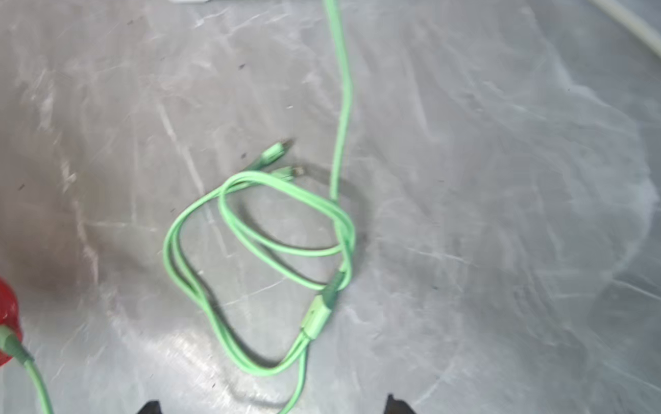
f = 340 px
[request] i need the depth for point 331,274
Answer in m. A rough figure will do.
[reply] 0.21 m.
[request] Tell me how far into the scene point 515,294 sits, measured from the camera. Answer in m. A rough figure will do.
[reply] 0.20 m.
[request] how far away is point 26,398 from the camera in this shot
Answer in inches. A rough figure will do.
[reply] 9 in.
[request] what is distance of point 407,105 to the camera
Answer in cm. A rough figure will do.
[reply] 23 cm.
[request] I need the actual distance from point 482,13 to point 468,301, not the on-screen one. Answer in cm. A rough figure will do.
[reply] 16 cm.
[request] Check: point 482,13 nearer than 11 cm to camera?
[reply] No.
